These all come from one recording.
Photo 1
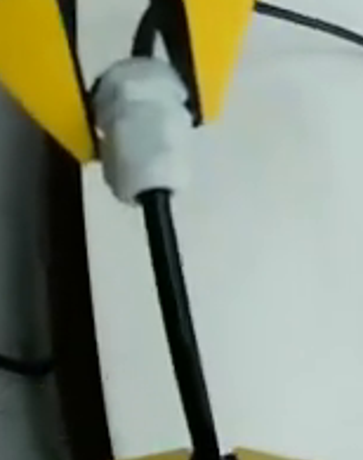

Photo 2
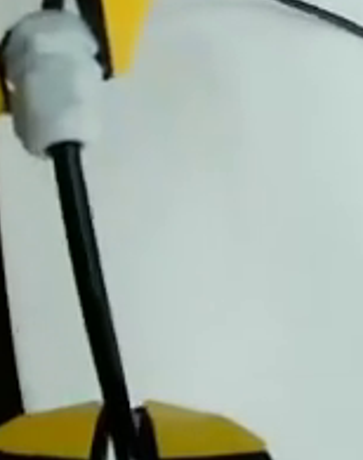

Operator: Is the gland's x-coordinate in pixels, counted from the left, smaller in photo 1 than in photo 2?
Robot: No
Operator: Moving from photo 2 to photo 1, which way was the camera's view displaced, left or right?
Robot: Left
